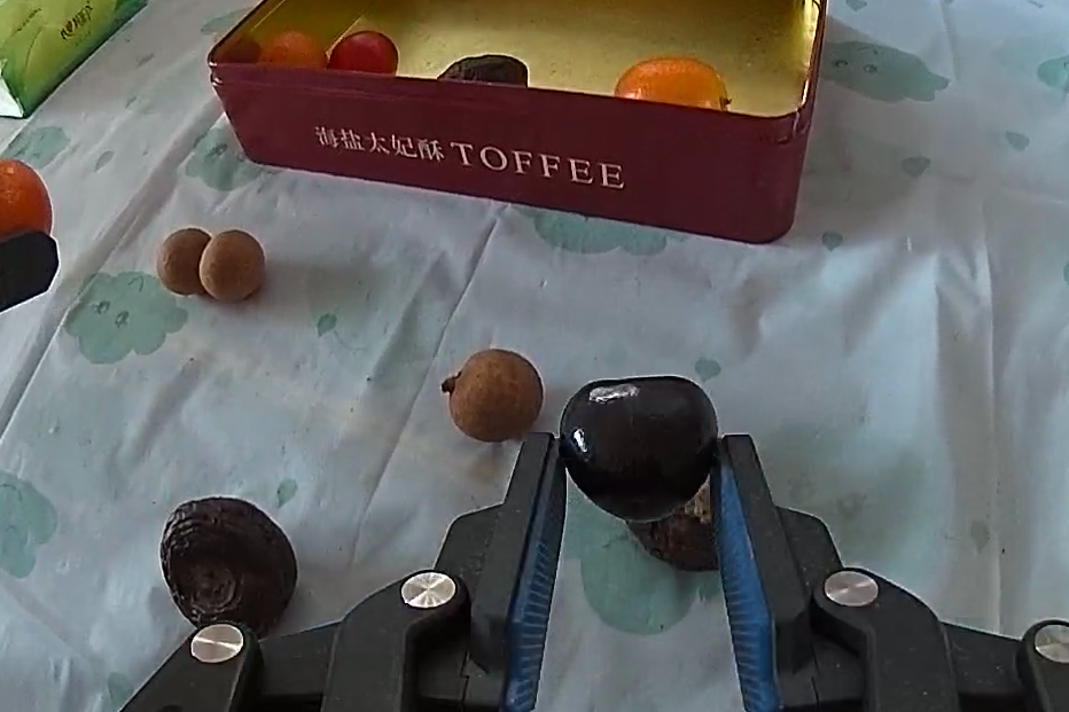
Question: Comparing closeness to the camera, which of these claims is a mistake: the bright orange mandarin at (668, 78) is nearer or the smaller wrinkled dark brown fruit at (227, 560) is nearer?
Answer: The bright orange mandarin is nearer.

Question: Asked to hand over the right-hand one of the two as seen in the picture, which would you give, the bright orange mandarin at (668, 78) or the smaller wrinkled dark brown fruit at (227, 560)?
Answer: The bright orange mandarin.

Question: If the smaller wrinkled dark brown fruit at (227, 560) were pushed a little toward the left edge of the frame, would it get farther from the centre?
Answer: Yes.

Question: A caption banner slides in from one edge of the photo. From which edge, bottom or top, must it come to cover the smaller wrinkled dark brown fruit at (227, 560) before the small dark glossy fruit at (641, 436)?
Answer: Bottom.

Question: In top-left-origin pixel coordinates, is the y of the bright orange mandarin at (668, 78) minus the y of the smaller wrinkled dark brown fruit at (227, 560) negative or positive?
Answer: Negative.

